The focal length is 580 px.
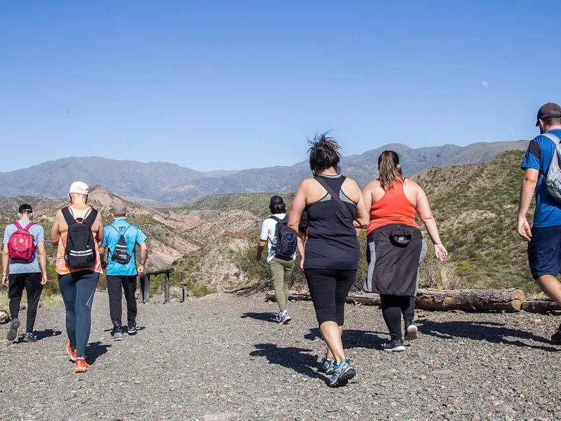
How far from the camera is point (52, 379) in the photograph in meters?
5.78

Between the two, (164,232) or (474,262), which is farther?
(164,232)

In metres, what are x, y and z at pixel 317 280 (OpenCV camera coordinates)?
(0.31, 0.58, 4.81)

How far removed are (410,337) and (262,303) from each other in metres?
6.04

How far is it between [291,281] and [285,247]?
5599 mm

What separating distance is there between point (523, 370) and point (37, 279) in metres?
6.40

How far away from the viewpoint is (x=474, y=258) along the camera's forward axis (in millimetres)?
29401

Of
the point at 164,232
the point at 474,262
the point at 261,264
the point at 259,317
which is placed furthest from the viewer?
the point at 164,232

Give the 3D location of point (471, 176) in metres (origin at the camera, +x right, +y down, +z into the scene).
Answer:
(15.89, -2.81, 48.31)

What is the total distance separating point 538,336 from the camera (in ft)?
20.7

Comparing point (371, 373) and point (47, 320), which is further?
point (47, 320)

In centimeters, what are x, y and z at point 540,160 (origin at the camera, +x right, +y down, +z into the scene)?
(250, -48, 560)

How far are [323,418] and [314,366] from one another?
5.26ft

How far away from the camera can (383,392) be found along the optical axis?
4.53 m

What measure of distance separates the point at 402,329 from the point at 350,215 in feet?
9.85

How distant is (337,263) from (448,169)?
55.4 meters

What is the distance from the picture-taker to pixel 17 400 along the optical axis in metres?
5.05

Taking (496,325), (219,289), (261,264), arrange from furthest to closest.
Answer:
(219,289)
(261,264)
(496,325)

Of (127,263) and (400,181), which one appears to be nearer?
(400,181)

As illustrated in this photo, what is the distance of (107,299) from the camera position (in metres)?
17.2

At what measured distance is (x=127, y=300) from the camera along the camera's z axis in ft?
27.4

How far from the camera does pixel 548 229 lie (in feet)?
18.1

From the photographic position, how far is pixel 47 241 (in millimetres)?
48202
